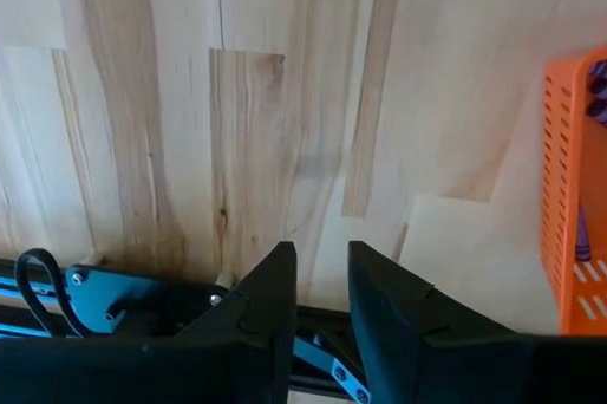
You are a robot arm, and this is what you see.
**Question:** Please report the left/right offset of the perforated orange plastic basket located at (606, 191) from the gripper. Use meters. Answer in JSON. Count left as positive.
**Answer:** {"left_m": -0.172}

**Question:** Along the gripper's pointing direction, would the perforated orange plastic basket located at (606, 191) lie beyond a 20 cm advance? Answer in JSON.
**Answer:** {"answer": false}

